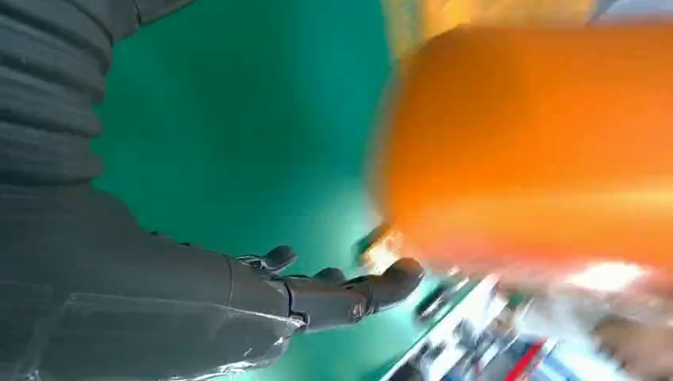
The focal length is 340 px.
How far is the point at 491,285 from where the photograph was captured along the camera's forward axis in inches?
31.94

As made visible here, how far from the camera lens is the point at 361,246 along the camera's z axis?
0.44 m

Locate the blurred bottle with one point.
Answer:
[532, 143]

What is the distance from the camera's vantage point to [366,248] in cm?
45.0
